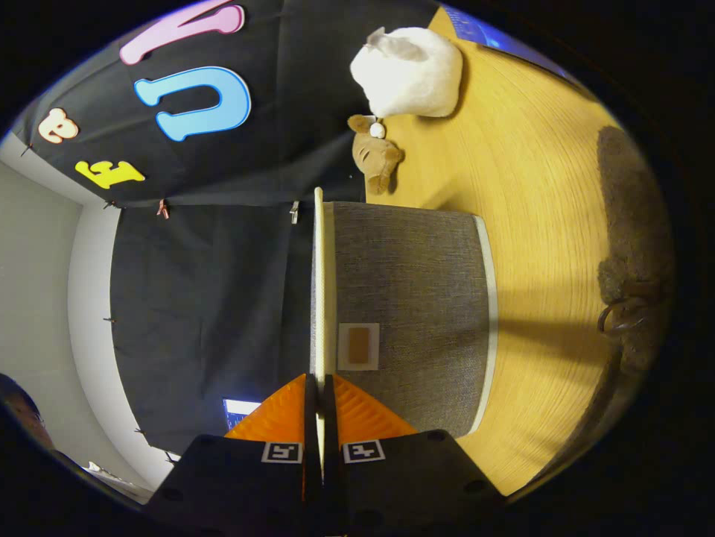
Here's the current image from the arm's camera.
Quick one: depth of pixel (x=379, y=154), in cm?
43.8 cm
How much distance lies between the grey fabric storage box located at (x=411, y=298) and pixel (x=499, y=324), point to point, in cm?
11.0 cm
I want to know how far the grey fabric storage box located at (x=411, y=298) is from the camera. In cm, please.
18.8 cm
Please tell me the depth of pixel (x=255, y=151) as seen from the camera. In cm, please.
70.6 cm
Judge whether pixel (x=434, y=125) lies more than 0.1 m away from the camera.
Yes
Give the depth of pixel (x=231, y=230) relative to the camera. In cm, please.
100.8 cm
